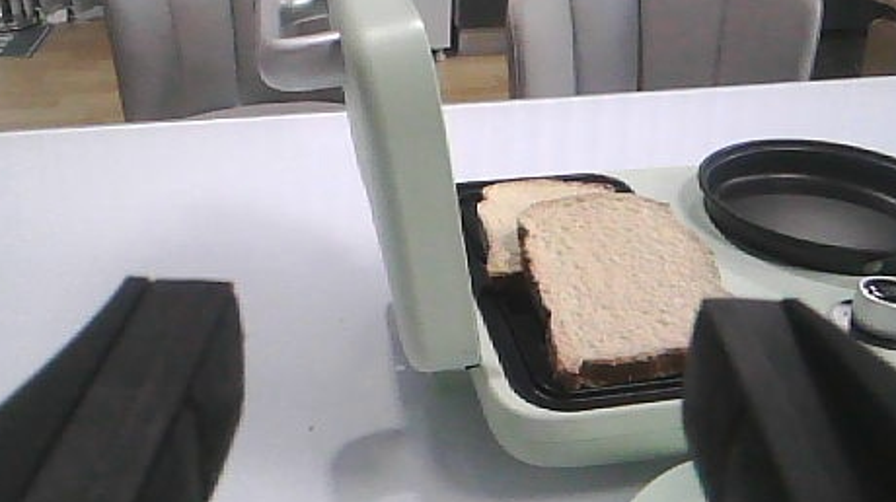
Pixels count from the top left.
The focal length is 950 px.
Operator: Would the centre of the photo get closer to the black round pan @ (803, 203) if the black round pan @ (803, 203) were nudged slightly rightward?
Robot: no
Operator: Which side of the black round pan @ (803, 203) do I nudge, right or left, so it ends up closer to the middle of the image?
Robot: right
